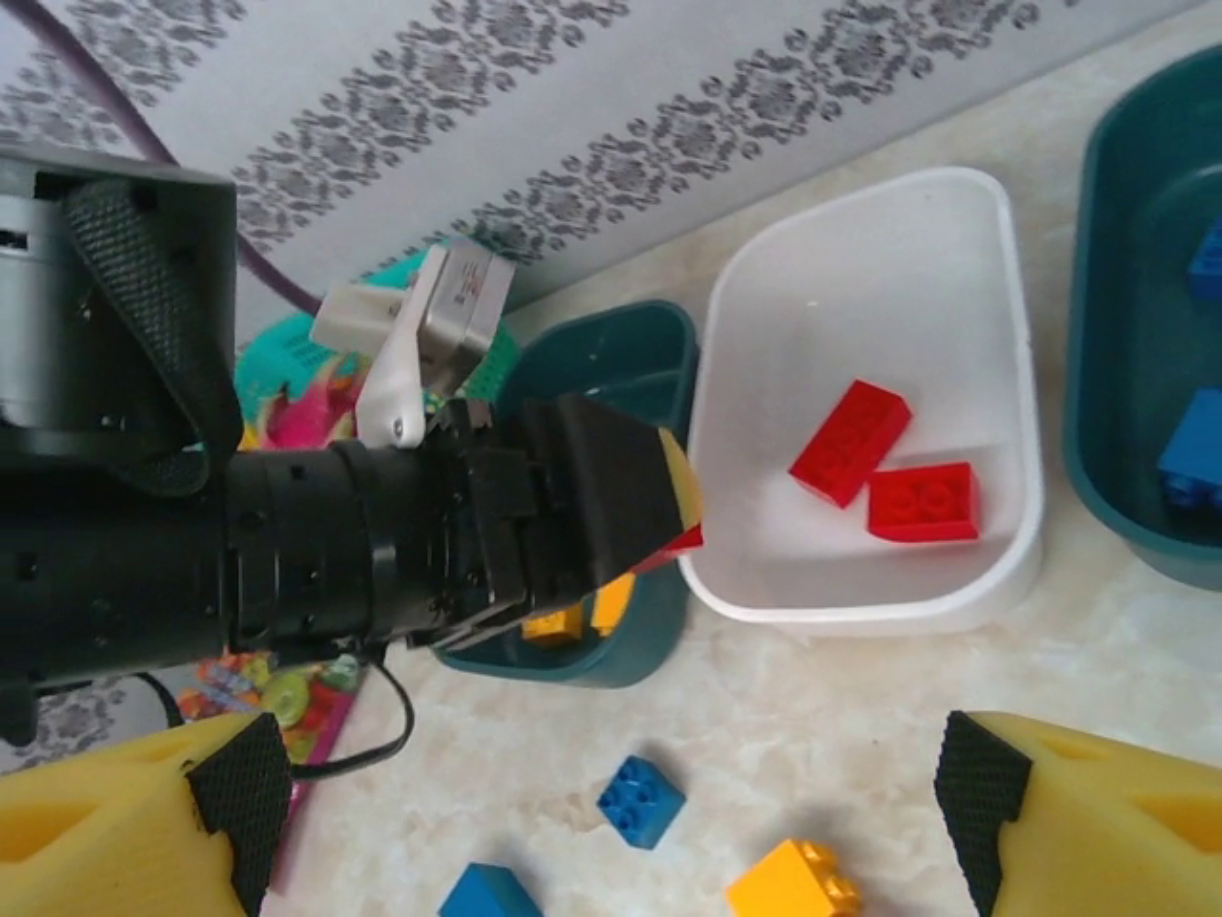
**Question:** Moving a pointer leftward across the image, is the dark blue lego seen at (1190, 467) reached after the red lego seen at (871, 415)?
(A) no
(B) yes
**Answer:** (A)

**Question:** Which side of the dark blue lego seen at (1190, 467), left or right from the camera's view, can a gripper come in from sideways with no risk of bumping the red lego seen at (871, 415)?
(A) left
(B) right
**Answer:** (B)

